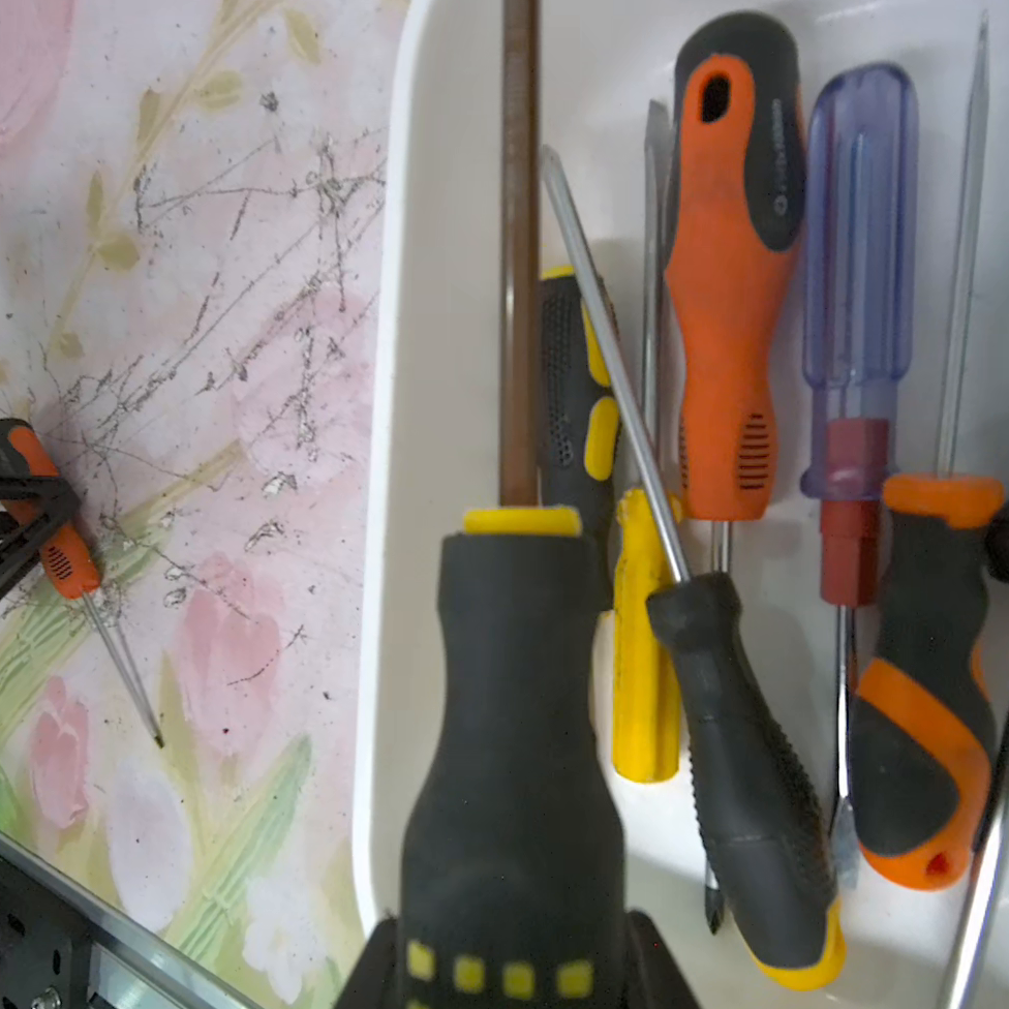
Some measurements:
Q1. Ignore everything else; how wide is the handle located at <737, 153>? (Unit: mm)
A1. 27mm

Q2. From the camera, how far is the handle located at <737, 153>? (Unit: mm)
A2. 145mm

